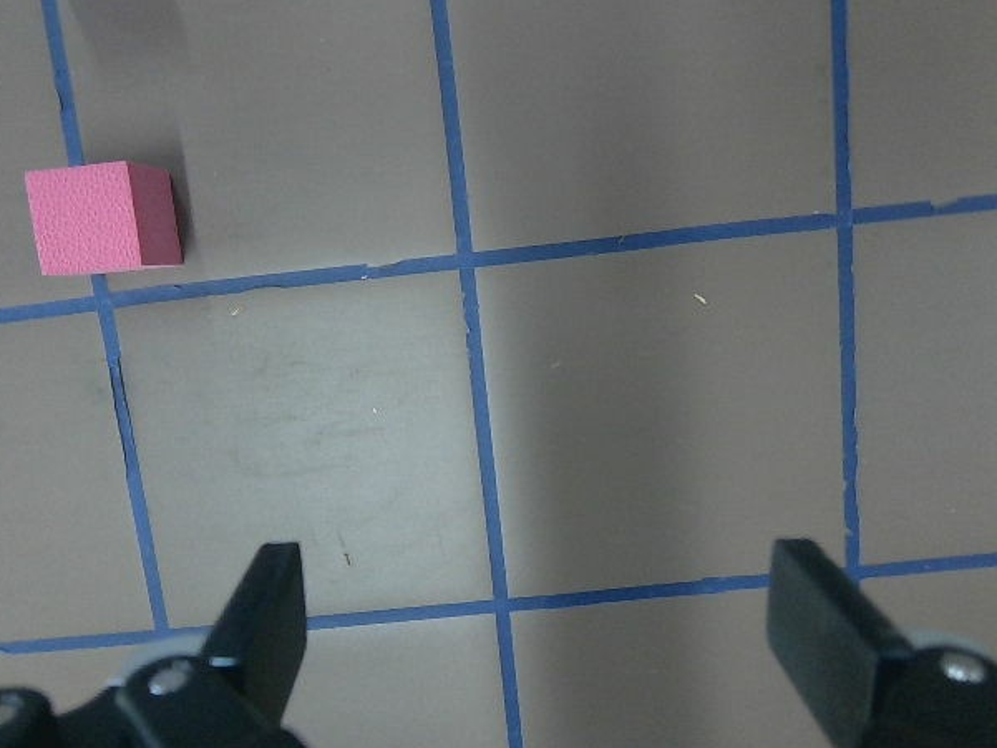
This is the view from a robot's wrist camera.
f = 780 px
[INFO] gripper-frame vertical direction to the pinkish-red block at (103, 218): up
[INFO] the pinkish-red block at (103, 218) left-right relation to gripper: left
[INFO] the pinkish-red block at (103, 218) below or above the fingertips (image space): above
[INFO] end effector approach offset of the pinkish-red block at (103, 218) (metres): 0.299
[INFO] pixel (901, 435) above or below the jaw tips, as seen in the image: above
